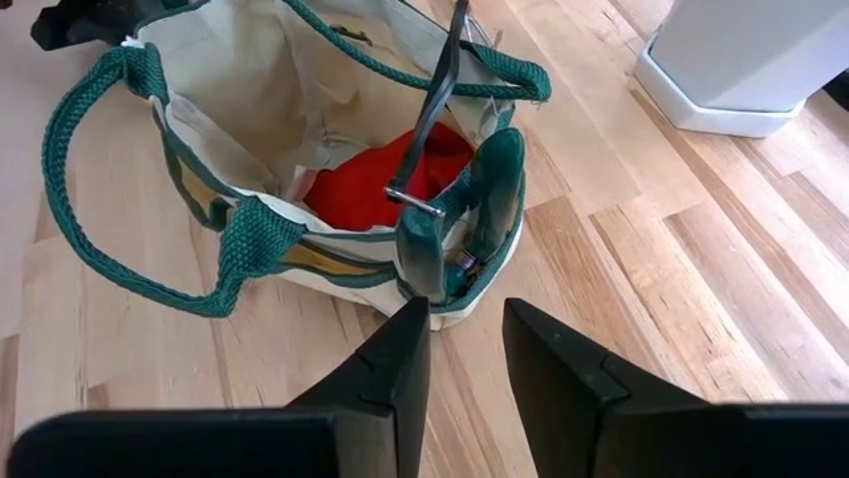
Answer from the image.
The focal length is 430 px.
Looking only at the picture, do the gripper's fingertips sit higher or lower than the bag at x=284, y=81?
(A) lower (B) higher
(A) lower
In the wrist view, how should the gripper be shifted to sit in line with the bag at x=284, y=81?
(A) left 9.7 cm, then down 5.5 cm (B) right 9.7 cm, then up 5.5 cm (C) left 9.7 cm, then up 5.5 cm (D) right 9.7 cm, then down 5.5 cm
(C) left 9.7 cm, then up 5.5 cm
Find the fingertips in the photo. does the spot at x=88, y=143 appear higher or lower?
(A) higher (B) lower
(A) higher
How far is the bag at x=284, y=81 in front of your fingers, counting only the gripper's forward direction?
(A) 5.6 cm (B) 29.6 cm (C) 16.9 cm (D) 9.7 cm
(C) 16.9 cm
